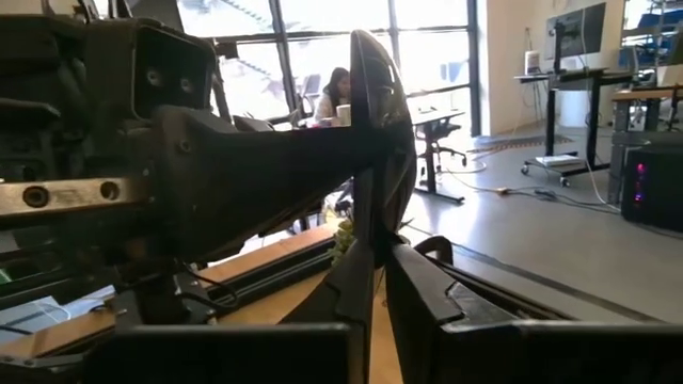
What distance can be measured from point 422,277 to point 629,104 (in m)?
3.226

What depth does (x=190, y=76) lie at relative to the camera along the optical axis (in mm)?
184

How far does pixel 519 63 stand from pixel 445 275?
19.416 ft

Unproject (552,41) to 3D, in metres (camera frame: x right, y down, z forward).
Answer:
(1.751, -1.297, 2.920)

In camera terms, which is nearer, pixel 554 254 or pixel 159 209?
pixel 159 209

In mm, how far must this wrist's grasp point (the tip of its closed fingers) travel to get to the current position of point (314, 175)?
37

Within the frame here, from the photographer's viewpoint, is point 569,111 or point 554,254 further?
point 569,111

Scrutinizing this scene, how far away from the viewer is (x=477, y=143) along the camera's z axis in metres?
5.055

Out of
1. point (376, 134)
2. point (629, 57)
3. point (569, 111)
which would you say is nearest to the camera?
point (376, 134)

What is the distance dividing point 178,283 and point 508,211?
290.5 centimetres

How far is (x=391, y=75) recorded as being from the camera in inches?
4.49

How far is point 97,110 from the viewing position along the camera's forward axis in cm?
15.7

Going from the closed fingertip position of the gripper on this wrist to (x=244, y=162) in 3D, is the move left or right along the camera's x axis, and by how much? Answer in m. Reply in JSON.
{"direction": "left", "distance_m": 0.048}

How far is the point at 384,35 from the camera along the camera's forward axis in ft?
13.314

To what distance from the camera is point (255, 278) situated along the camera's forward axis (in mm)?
599

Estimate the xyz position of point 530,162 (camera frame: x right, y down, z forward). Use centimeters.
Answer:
(195.1, -31.9, 365.0)

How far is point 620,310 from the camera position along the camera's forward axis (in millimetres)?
1649

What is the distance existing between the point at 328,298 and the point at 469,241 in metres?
2.651

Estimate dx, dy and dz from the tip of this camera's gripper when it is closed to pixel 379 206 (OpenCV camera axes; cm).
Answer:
(0.0, -1.4, 0.5)

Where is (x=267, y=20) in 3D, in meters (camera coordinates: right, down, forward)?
(-0.764, -1.638, 3.266)

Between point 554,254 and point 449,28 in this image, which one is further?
point 449,28

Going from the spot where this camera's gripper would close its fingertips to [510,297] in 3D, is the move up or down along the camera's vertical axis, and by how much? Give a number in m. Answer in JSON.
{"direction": "down", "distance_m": 0.120}

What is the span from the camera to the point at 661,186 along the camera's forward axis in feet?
7.407

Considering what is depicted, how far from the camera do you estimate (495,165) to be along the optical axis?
4110 millimetres

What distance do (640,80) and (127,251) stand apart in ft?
11.682

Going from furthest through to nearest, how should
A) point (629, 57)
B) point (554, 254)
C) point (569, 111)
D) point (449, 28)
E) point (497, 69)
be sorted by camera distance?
point (497, 69) > point (449, 28) > point (569, 111) > point (629, 57) > point (554, 254)

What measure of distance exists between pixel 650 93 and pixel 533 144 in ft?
8.604
